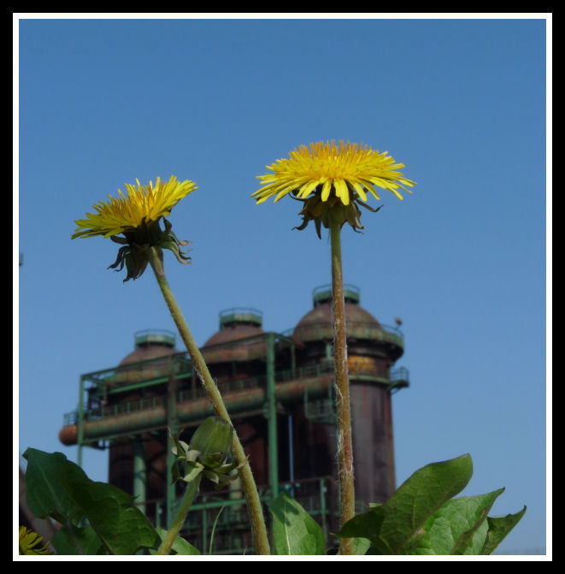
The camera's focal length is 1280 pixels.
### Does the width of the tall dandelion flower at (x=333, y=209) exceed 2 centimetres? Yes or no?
yes

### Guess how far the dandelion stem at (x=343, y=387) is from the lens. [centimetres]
32.5

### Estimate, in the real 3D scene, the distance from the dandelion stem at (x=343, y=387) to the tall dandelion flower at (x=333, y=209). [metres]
0.045

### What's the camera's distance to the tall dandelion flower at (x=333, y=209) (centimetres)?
32.8

